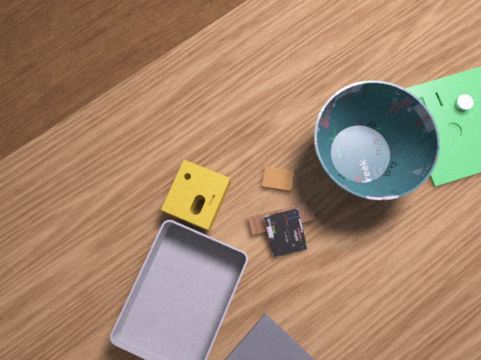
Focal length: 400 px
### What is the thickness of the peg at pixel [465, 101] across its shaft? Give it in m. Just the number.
0.030

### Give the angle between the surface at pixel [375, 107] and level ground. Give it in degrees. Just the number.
61

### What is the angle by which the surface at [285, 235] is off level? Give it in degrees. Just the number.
14

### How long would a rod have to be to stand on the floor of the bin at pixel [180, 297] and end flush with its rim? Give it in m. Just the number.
0.050

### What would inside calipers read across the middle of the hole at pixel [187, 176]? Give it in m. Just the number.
0.013

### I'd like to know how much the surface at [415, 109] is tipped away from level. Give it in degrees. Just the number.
77

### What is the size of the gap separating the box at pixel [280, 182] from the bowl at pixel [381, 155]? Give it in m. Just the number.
0.060

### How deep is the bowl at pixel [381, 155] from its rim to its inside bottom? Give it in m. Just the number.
0.097

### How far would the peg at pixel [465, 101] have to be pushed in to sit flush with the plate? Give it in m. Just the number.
0.014

